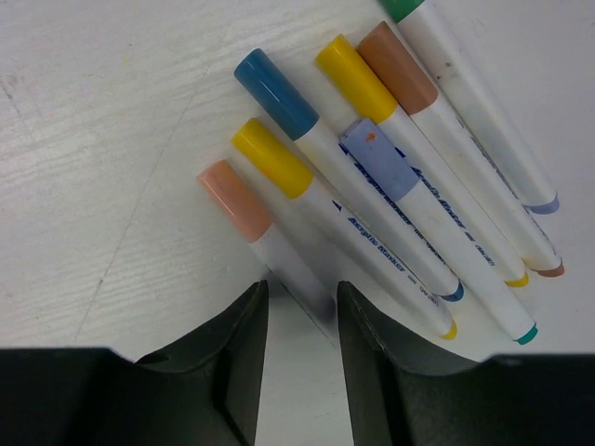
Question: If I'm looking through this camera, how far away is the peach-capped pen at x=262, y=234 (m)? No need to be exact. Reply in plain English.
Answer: From the viewpoint of this photo, the peach-capped pen at x=262, y=234 is 0.14 m away.

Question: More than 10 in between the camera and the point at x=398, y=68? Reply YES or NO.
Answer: NO

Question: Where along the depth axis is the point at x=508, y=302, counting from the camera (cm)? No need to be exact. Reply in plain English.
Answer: The range from the camera to the point at x=508, y=302 is 16 cm.

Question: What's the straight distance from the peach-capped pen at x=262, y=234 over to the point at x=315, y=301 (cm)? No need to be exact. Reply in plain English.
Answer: The peach-capped pen at x=262, y=234 and the point at x=315, y=301 sit about 4 cm from each other.

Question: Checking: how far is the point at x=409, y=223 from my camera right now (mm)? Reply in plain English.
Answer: Along the camera's viewing axis, the point at x=409, y=223 is 141 mm out.

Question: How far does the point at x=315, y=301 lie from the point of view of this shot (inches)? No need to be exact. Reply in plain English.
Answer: In this image, the depth of the point at x=315, y=301 is roughly 6 in.

